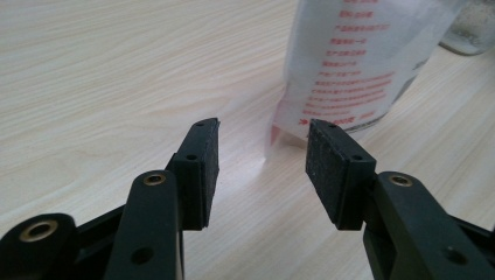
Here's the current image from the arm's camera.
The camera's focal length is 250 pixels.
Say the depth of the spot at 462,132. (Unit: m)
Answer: I'd say 0.218 m.
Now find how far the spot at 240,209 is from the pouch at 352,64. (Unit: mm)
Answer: Best guess: 103 mm.
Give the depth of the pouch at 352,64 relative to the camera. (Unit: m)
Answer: 0.125 m or so.
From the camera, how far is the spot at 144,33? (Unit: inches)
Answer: Approximately 10.6 in.
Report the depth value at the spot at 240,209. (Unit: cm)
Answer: Around 15.8 cm.
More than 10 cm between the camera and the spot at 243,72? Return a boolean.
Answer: True
